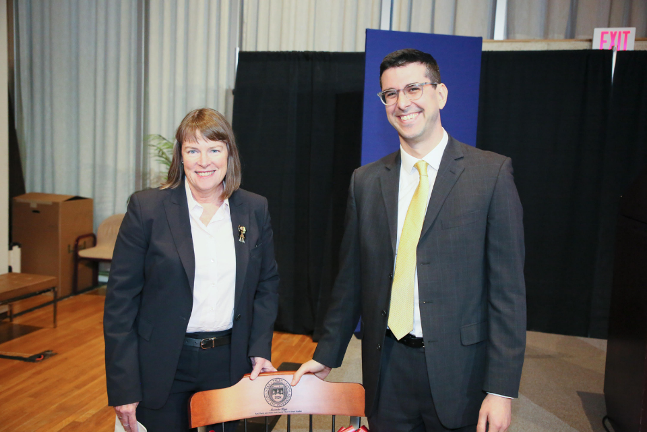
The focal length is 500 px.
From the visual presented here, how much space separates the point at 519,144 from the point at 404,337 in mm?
3691

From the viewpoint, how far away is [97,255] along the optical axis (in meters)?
5.50

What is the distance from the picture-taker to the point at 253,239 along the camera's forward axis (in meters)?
1.86

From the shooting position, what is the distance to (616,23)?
15.7 ft

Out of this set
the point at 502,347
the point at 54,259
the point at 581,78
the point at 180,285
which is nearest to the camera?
the point at 502,347

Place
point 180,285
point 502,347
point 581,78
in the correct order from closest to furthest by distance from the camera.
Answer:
point 502,347 → point 180,285 → point 581,78

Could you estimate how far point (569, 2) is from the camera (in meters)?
4.88

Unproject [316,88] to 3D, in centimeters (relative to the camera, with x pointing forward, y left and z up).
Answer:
(471, 7, 121)

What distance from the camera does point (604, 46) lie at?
4.56 m

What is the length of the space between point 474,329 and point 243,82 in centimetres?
389

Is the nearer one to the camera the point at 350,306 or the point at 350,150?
the point at 350,306

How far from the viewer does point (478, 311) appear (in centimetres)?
151

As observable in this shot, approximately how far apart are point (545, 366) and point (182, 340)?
3.37 m

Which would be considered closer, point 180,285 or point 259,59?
point 180,285

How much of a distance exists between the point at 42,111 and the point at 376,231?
611cm

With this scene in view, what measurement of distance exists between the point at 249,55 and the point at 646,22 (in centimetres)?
381

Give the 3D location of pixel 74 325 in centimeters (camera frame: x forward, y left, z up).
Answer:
(477, 239, -104)

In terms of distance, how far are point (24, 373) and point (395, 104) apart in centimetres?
360

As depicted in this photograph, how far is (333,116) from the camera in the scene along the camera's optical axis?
185 inches

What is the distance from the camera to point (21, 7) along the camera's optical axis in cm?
616

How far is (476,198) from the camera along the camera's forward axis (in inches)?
58.1

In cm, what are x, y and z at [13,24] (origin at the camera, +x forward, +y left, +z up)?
(624, 388, 240)

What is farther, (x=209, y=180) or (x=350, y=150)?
(x=350, y=150)
